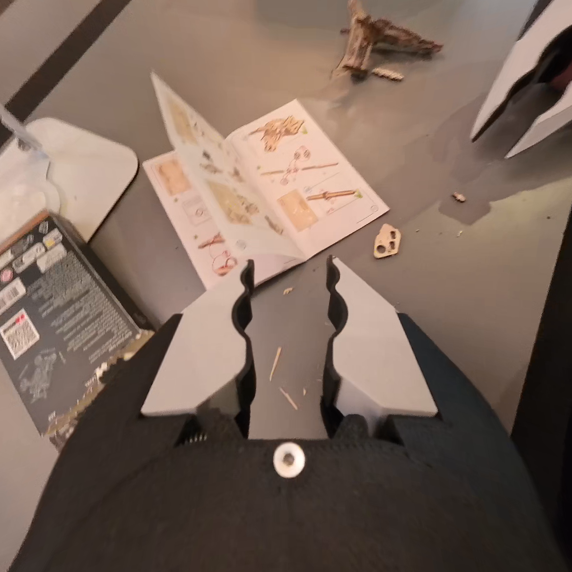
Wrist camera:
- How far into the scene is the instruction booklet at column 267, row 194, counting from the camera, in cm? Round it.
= 24
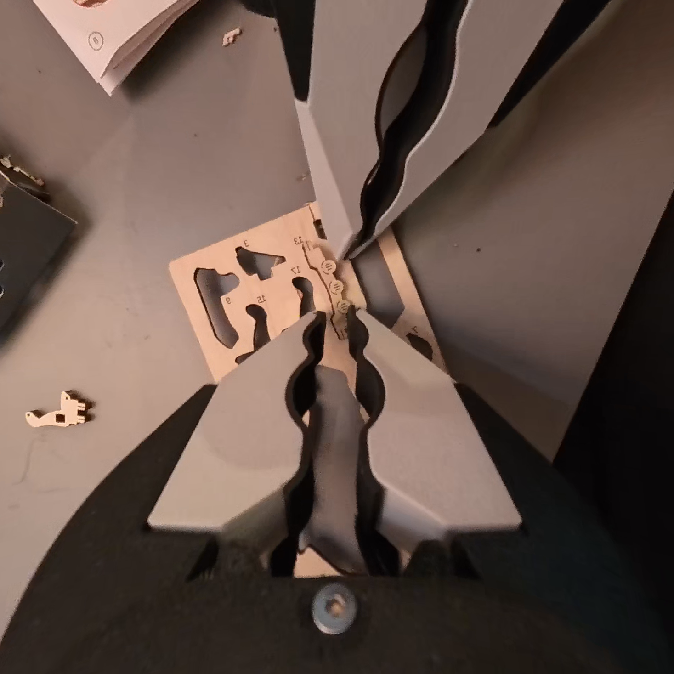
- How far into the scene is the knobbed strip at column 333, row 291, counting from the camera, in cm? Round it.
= 15
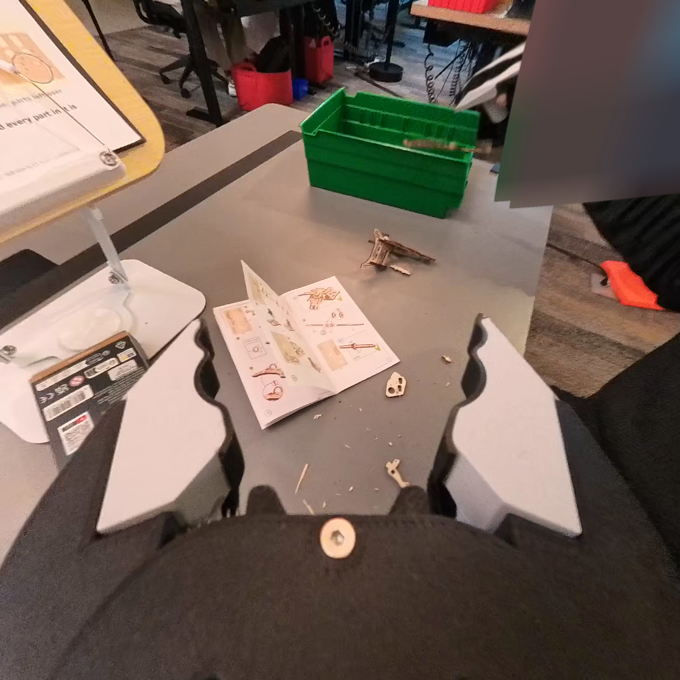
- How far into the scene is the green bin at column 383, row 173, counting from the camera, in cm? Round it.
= 48
